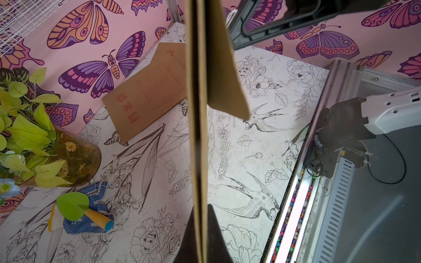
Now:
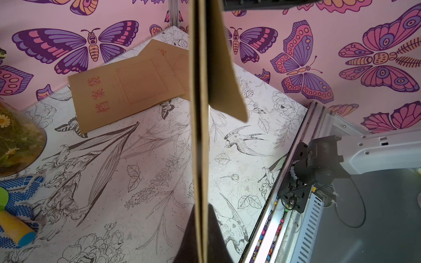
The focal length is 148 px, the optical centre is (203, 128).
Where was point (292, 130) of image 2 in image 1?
[313, 97]
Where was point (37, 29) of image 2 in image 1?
[72, 68]
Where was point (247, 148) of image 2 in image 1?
[267, 126]
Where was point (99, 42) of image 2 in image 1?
[117, 61]
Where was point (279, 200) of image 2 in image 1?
[305, 169]
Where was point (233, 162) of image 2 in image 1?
[255, 142]
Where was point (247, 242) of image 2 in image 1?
[278, 210]
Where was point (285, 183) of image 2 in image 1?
[309, 152]
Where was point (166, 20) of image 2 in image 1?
[167, 19]
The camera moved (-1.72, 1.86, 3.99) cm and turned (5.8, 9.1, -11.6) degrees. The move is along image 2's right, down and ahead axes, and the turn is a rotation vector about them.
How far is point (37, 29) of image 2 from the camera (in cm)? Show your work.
Match in image 1: (72, 68)
Lens distortion: small, but non-square pixels can throw off triangulation
Depth by eye ~ 39.6 cm
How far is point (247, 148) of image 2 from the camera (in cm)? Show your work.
Match in image 1: (267, 126)
Lens distortion: small
Corrected for the turn = (267, 126) rotated by (-5.8, -9.1, 11.6) degrees = (239, 151)
Parallax in x = 239 - 247 = -8 px, too small to triangulate
Depth by eye ~ 47.2 cm
